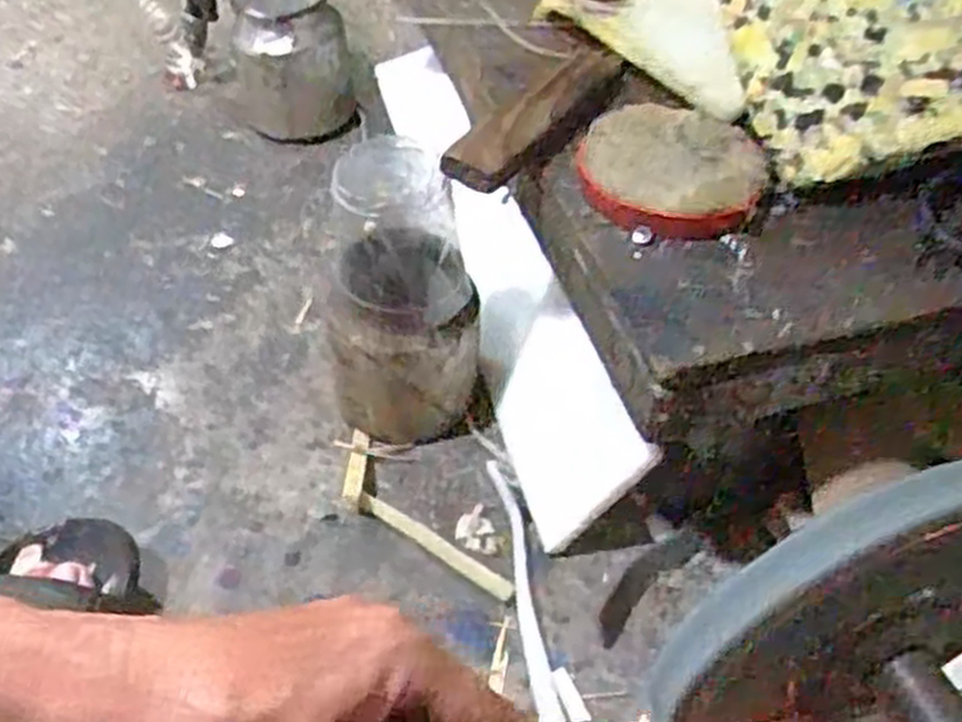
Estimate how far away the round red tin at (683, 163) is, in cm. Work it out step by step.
Opposite edges: (575, 170), (769, 170)
Physical size ≈ 10.9 cm
Apparent size = 769 − 575 = 194 px
Focal length ≈ 960 px
Depth = focal length × physical size / apparent size = 960 × 10.9 / 194 = 53.9 cm
